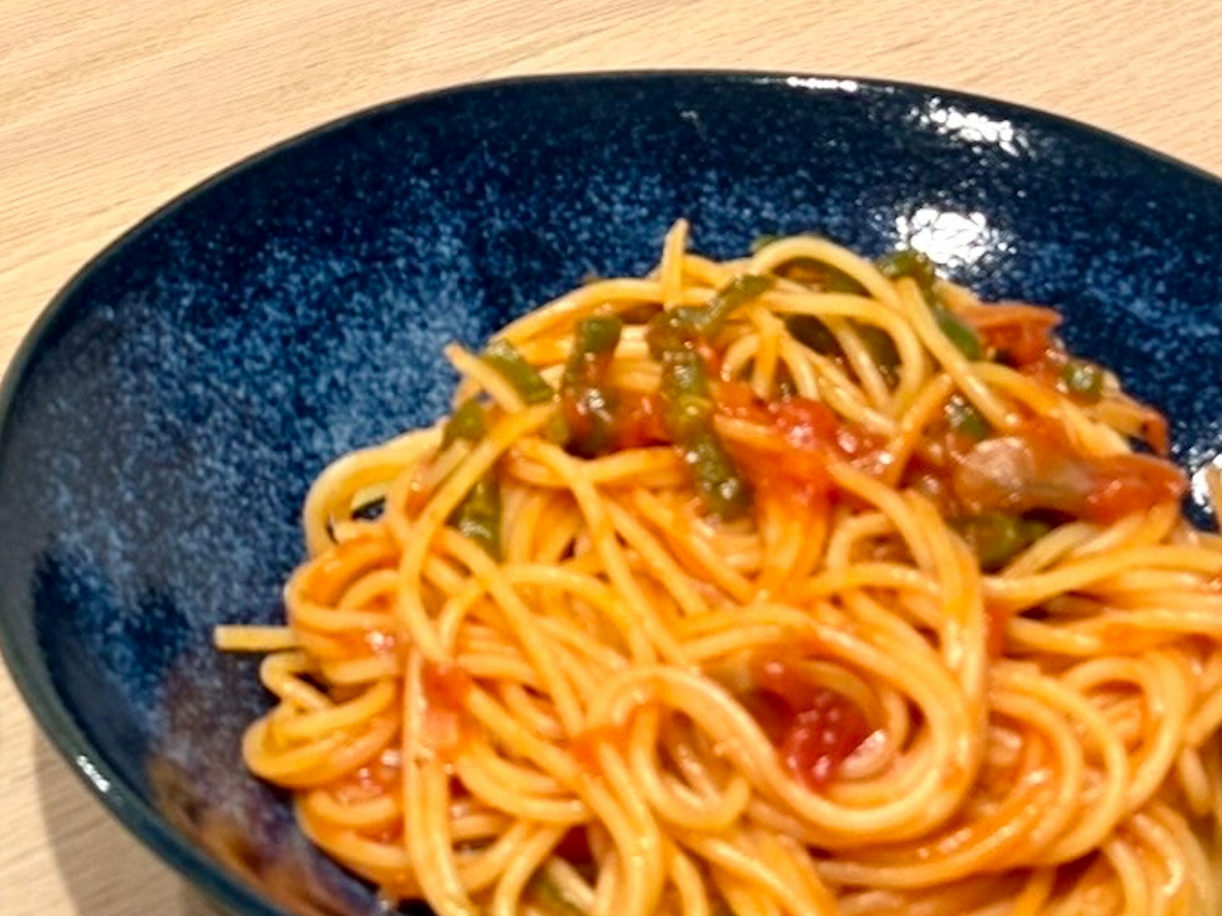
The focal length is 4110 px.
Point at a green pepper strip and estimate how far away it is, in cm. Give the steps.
Location: (700, 434)
Endpoints: (670, 347), (732, 521)
Size in pixels = sqrt((732 - 670)**2 + (521 - 347)**2) = 185 px
Real size ~ 2.5 cm
Depth = focal length * real size / size in pixels = 4110 * 2.5 / 185 = 55.5 cm
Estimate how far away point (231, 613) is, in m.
0.565
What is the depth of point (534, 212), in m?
0.615
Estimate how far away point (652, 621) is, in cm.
54.7
